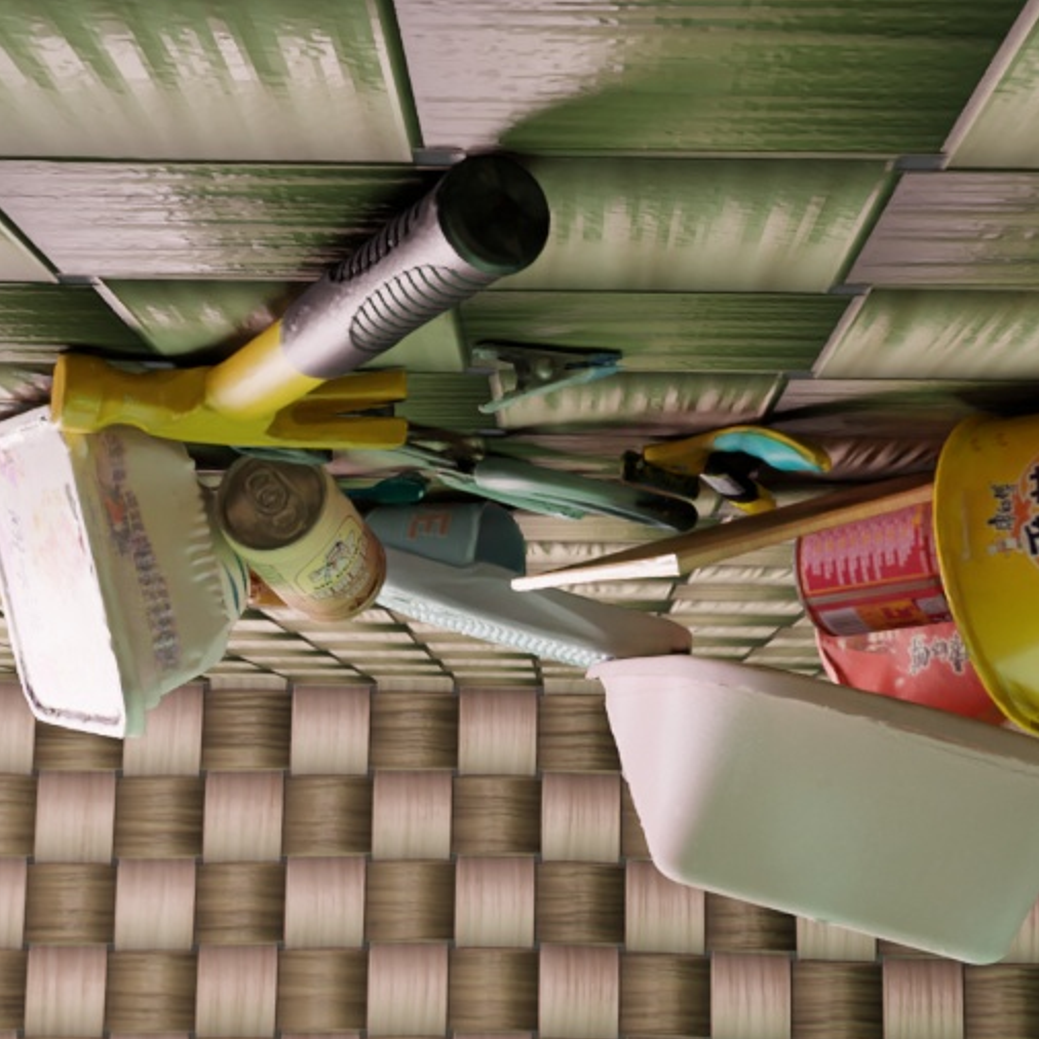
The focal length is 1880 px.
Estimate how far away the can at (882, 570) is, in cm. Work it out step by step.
Edge pixels: (797, 587), (936, 562)
Real span across the line of sight ≈ 7.1 cm
Apparent span = √((936 - 797)² + (587 - 562)²) = 141 px
Depth = focal length × real span / apparent span = 1880 × 7.1 / 141 = 94.7 cm
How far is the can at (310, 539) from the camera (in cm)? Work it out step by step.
Edge pixels: (236, 461), (359, 615)
Real span across the line of sight ≈ 9.8 cm
Apparent span = √((359 - 236)² + (615 - 461)²) = 197 px
Depth = focal length × real span / apparent span = 1880 × 9.8 / 197 = 93.5 cm
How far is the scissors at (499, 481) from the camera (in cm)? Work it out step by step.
Edge pixels: (344, 461), (689, 498)
Real span across the line of sight ≈ 16.2 cm
Apparent span = √((689 - 344)² + (498 - 461)²) = 347 px
Depth = focal length × real span / apparent span = 1880 × 16.2 / 347 = 87.8 cm
